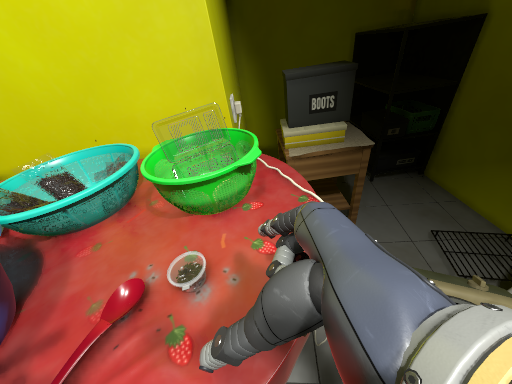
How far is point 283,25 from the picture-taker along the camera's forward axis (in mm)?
1431

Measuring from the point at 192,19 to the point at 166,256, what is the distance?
0.554 metres

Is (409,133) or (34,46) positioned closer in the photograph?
(34,46)

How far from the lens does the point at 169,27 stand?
50.5 cm

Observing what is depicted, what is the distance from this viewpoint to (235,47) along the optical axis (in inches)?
58.70

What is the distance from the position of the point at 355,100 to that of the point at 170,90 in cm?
165.7

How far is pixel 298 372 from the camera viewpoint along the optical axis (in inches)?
29.16

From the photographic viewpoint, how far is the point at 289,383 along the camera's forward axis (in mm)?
722

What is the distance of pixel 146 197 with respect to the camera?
0.490 meters

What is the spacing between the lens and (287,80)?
2.705 feet

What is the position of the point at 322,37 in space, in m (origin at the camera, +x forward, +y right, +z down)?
(1.483, 0.485, -1.127)

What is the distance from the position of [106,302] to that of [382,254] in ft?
1.162

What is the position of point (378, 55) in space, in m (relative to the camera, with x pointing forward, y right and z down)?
(1.549, 0.933, -1.040)

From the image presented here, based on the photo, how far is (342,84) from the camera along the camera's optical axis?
2.732ft

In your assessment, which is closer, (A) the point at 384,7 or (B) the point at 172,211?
(B) the point at 172,211

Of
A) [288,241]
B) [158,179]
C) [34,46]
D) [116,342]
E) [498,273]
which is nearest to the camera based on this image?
[288,241]

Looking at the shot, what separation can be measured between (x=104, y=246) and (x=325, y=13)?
6.065ft

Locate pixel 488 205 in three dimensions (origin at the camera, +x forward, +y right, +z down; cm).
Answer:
(112.8, 128.9, 7.5)

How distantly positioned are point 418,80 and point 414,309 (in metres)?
1.779

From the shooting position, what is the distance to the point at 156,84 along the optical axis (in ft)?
1.892

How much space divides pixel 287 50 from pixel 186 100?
1.282 metres

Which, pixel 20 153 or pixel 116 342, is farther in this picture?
pixel 20 153

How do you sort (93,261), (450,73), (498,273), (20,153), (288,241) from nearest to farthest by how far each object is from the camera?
(288,241) → (93,261) → (20,153) → (498,273) → (450,73)
